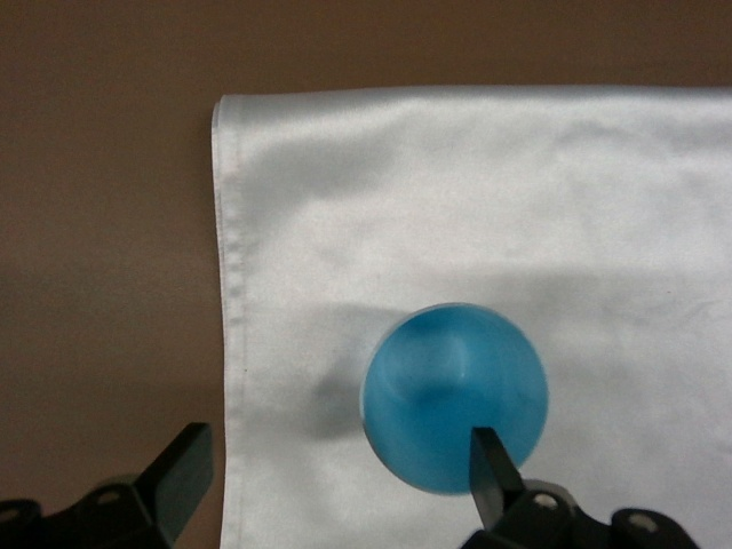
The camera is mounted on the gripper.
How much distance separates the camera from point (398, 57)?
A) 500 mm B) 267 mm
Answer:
B
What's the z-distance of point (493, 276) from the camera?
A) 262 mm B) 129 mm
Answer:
A
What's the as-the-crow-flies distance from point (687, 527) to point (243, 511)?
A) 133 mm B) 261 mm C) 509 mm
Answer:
B
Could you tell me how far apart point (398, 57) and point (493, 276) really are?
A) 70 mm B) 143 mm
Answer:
B
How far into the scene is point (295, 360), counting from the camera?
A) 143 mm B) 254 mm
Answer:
B
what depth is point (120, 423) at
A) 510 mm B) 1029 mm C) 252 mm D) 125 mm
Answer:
C
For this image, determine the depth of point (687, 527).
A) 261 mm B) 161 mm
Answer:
A
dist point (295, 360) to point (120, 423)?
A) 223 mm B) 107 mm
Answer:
B
